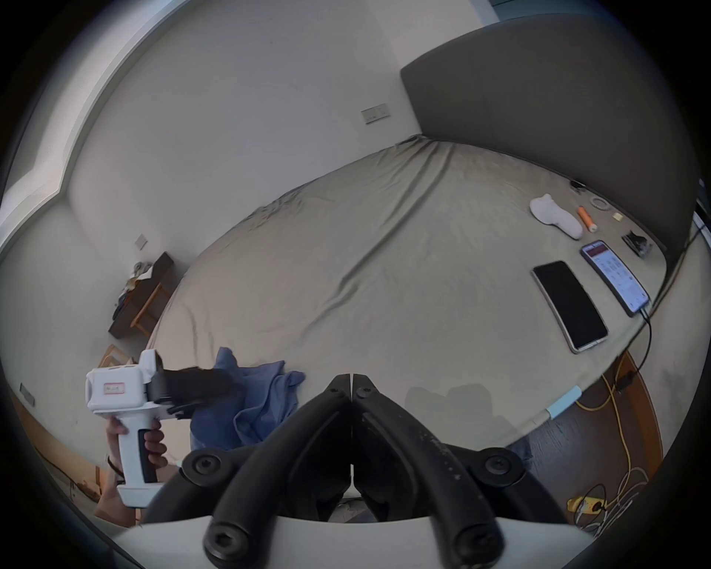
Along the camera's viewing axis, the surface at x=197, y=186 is one hundred fourteen centimetres out.
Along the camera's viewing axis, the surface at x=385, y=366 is twenty-seven centimetres out.
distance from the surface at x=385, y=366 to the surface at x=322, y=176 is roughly one hundred thirty-three centimetres
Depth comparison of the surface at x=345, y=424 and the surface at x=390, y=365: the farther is the surface at x=390, y=365.
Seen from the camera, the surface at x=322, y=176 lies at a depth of one hundred twenty-seven centimetres.
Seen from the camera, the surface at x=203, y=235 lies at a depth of one hundred thirty-nine centimetres.
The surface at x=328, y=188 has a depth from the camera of ninety-eight centimetres.
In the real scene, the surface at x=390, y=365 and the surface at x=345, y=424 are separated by twenty-one centimetres, point to point.
